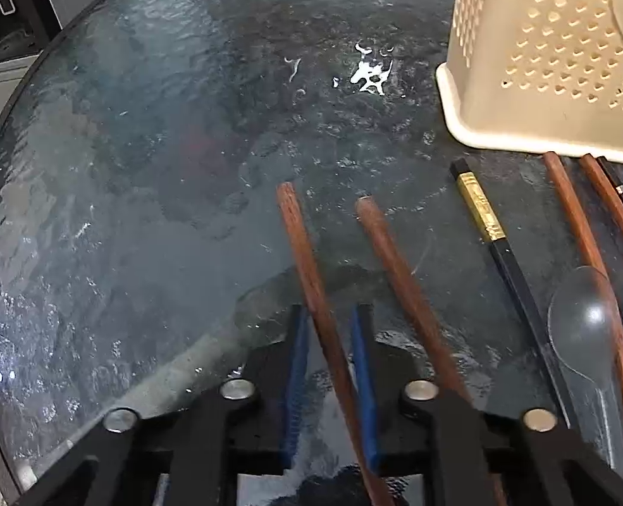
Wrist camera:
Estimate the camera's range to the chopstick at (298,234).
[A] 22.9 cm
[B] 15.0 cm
B
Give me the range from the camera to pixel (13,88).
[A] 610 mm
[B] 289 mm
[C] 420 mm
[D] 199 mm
A
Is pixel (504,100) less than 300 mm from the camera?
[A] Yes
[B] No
A
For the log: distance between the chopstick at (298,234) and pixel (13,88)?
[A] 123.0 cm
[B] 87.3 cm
B
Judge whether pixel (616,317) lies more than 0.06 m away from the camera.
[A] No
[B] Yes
B
